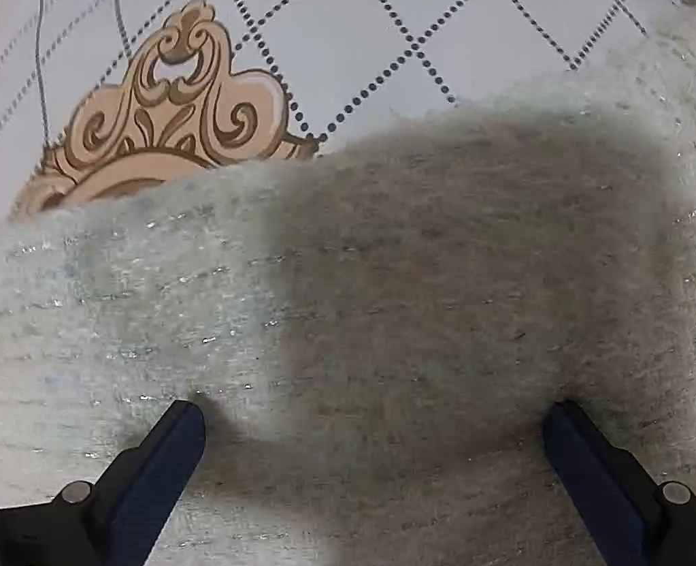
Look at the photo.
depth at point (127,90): 15.3 cm
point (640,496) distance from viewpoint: 5.9 cm
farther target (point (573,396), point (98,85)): point (98,85)
